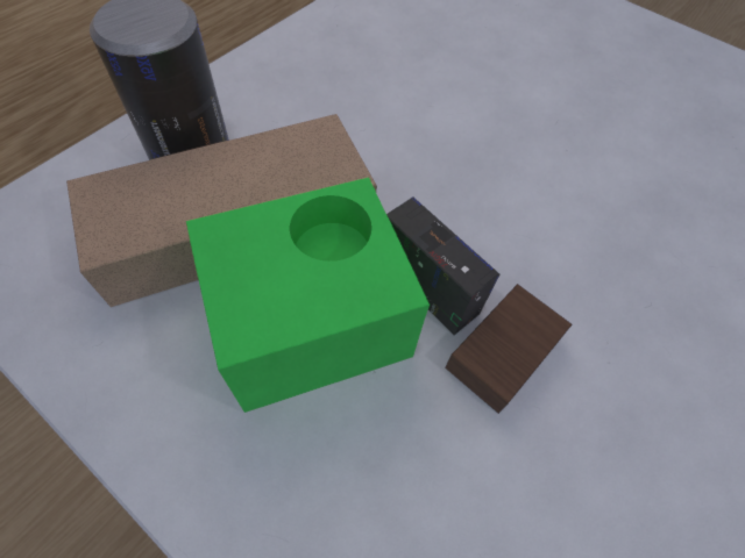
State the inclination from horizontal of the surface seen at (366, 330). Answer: 89 degrees
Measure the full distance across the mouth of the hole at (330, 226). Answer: 49 millimetres
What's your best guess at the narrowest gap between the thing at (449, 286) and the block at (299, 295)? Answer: 5 millimetres
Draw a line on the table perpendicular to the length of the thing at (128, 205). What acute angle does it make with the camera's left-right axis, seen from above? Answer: 63 degrees
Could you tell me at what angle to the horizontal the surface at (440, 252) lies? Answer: 0 degrees
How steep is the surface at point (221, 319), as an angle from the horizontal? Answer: 0 degrees
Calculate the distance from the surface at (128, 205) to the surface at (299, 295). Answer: 150 millimetres
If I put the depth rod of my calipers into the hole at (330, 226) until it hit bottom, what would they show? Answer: 28 millimetres
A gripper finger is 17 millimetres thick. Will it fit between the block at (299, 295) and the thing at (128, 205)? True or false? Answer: false
